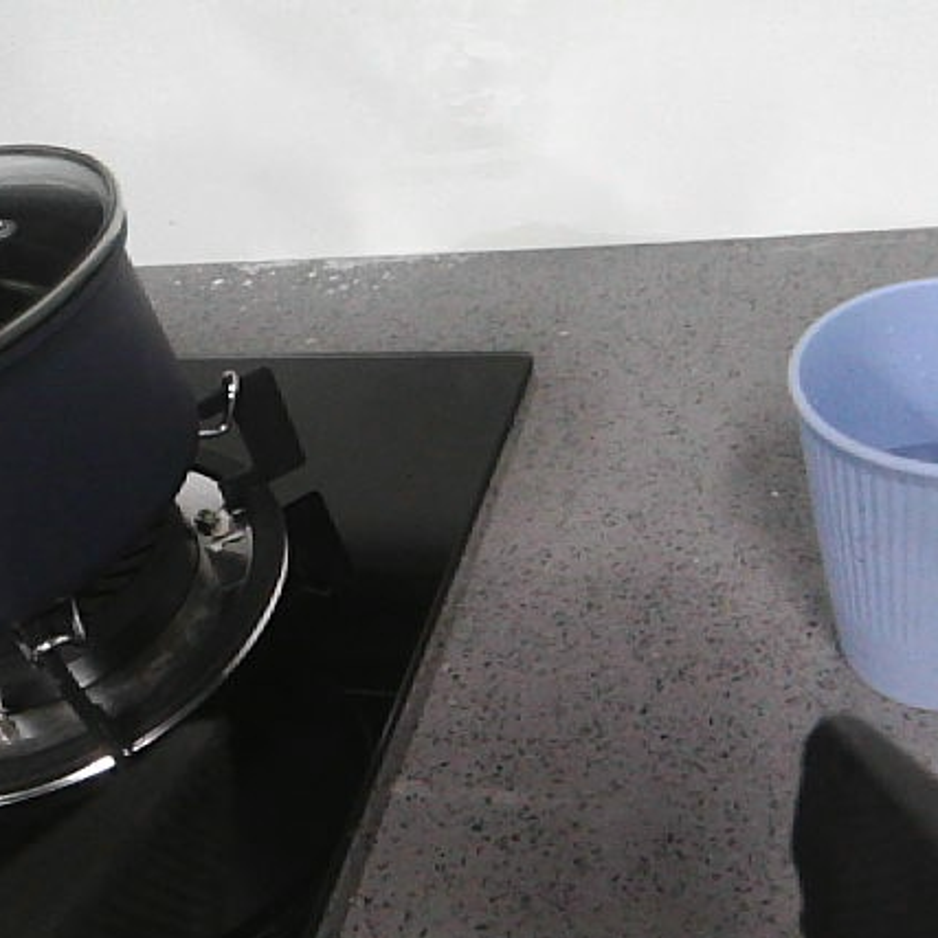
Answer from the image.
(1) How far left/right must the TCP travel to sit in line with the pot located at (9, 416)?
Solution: Left by 14.1 centimetres.
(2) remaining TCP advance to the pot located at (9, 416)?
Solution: About 18.5 centimetres.
